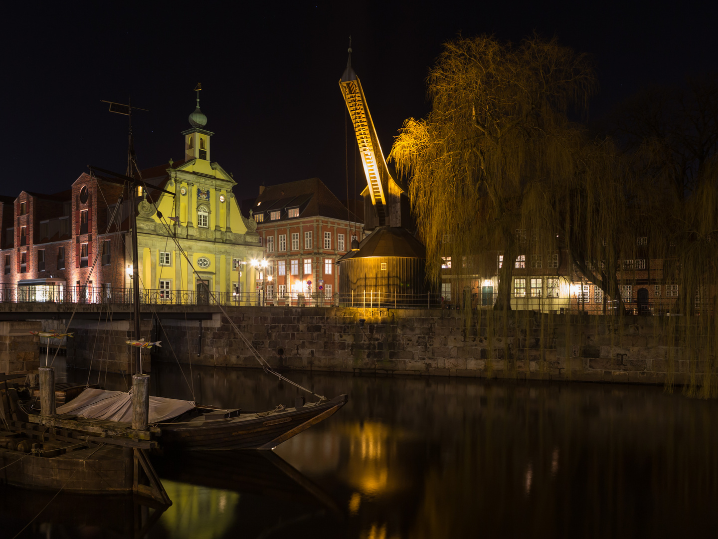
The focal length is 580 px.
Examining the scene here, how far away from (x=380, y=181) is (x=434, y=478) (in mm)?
21959

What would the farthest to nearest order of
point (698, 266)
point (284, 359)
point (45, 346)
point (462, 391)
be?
point (45, 346), point (284, 359), point (462, 391), point (698, 266)

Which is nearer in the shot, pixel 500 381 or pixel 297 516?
pixel 297 516

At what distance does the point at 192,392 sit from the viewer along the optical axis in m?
21.2

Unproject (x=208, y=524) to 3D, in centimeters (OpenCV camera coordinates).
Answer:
(-268, 453, 1028)

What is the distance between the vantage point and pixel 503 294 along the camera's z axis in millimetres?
22451

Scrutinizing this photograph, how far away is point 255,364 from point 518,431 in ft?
54.0

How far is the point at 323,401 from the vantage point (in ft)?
43.2

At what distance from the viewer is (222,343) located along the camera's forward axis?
30697mm

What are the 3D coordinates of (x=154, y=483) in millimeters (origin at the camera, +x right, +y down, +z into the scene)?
(-3840, 4018, 10879)

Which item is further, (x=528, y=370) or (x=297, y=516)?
(x=528, y=370)

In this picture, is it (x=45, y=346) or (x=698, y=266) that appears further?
(x=45, y=346)

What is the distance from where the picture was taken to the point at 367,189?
33972 mm

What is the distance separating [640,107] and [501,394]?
13545 millimetres

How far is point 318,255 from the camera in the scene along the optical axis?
5636cm

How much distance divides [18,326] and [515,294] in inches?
834

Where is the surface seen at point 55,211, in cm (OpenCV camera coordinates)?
(-2573, -492, 4893)

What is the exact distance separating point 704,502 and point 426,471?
5517mm

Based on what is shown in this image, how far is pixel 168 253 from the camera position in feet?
134

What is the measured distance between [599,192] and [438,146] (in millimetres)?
6422

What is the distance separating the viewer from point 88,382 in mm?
22617

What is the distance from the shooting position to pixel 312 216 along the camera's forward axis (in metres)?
56.7

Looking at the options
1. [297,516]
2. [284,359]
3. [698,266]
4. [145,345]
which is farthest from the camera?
[284,359]
